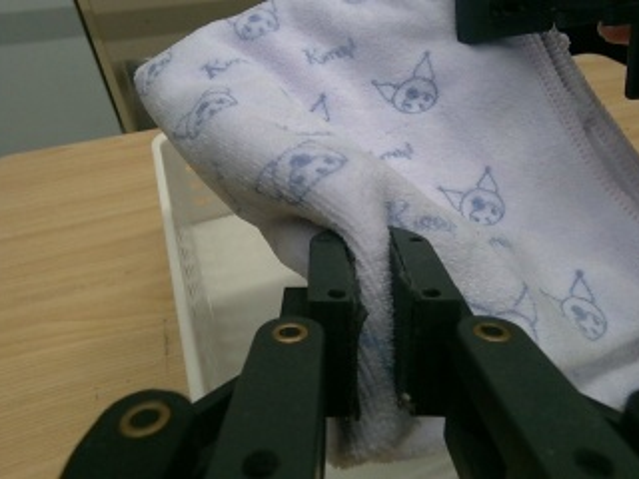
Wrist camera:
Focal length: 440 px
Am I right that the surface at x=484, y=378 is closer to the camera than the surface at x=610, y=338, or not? Yes
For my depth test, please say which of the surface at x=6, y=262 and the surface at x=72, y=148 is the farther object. The surface at x=72, y=148
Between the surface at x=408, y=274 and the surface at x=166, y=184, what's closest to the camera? The surface at x=408, y=274
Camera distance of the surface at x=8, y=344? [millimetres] 286mm
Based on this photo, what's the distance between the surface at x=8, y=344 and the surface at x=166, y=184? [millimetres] 151mm
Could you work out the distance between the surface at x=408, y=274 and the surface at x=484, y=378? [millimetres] 28mm
